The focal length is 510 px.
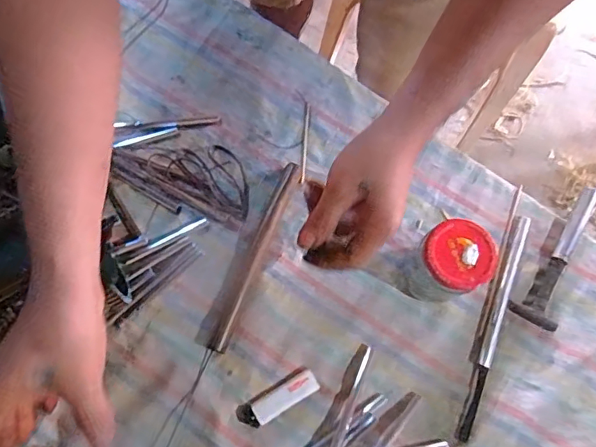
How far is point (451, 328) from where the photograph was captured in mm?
537

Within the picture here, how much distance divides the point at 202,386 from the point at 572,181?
1024mm

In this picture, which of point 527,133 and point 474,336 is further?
point 527,133

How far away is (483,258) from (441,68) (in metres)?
0.176

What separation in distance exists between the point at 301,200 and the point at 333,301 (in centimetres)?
11.4

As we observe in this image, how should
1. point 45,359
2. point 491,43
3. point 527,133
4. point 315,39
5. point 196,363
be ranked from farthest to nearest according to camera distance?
1. point 315,39
2. point 527,133
3. point 196,363
4. point 491,43
5. point 45,359

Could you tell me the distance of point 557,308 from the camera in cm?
55.1

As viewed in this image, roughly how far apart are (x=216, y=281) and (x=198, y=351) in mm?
72

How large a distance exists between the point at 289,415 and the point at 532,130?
100.7 centimetres

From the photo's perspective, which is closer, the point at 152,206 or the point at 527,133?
the point at 152,206

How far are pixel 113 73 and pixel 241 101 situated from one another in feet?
0.828

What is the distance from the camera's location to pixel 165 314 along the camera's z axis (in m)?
0.513

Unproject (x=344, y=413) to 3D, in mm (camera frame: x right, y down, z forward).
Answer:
(45, 184, 496)

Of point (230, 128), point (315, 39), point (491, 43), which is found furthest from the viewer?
point (315, 39)

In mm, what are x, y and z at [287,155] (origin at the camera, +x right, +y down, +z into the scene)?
(-12, -77, 579)

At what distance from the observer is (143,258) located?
52.9 cm

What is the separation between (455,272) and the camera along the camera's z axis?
0.465 m

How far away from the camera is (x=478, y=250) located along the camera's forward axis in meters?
0.468

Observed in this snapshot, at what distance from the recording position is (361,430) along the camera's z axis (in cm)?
49.7

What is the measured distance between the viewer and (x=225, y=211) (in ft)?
1.826

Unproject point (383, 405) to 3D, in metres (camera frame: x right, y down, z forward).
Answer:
(0.084, 0.180, 0.510)

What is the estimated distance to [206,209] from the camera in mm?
555

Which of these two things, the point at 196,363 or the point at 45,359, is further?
the point at 196,363
